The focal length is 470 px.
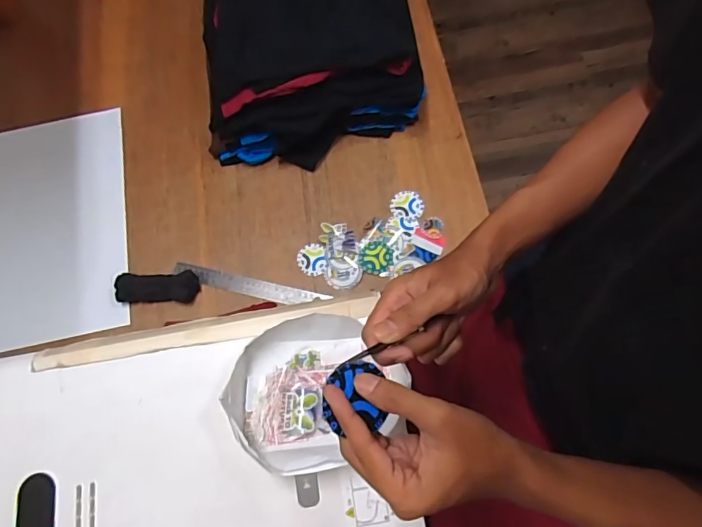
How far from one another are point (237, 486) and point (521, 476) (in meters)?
0.346

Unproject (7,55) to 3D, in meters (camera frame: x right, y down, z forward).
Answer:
(-0.672, -0.409, 0.952)

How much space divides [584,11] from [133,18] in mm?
1696

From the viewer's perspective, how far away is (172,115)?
891 millimetres

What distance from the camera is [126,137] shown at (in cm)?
90.4

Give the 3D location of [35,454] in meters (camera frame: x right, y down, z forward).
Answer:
(-0.360, 0.218, 0.562)

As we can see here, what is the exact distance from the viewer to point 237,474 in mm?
544

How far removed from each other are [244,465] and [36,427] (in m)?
0.249

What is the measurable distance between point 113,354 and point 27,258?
525mm

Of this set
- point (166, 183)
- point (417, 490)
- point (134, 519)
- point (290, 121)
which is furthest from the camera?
point (166, 183)

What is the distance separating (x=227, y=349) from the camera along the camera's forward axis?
1.900 feet

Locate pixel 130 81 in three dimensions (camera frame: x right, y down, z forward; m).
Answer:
(-0.425, -0.354, 0.929)

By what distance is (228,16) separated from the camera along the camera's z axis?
81.0 centimetres

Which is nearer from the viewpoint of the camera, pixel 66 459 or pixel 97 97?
pixel 66 459

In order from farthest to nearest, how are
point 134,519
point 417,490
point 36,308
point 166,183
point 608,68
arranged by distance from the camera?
point 608,68, point 36,308, point 166,183, point 134,519, point 417,490

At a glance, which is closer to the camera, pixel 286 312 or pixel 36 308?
pixel 286 312

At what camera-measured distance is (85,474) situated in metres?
0.553

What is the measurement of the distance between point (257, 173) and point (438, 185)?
1.044ft

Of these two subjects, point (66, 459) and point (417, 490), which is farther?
point (66, 459)

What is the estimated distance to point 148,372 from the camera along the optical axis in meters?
0.578

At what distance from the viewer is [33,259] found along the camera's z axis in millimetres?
970

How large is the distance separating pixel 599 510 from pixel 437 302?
0.592 feet

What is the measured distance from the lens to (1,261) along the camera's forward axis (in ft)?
3.086
